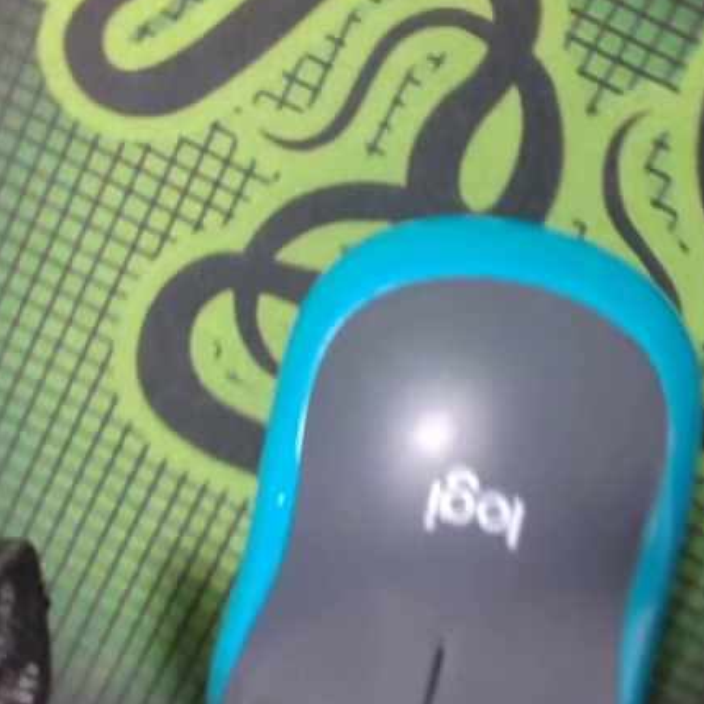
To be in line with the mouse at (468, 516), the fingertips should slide 0.6cm right.
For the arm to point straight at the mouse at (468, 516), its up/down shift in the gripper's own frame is 1.1cm up.
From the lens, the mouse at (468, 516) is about 11.9cm away.
